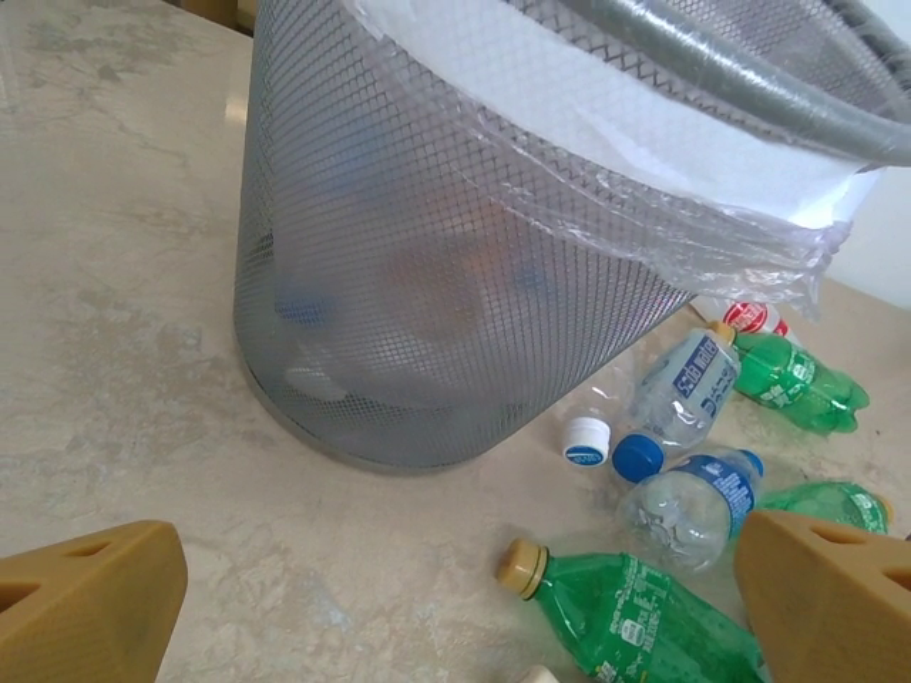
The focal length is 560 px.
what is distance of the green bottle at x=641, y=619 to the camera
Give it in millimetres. 310 mm
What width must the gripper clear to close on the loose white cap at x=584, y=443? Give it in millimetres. 31 mm
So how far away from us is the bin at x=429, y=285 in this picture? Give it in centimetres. 19.8 cm
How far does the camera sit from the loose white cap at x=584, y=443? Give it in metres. 0.363 m
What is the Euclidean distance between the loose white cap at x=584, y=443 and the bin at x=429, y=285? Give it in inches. 8.3 in
